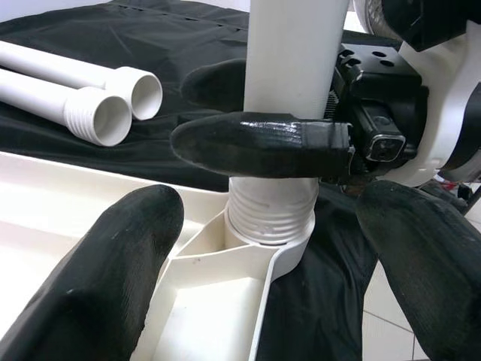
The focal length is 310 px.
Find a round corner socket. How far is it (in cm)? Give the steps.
Location: (98, 116)
Edges: (87, 141), (107, 92)
Size in the image = √((107 − 87)² + (141 − 92)²) = 53 px
Physical size ≈ 4.1 cm
Distance = focal length × physical size ÷ size in the image = 310 × 4.1 ÷ 53 = 24.0 cm
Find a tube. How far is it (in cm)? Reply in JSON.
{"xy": [139, 86], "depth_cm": 27.8}
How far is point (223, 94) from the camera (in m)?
0.17
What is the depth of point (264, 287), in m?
0.15
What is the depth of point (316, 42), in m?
0.10
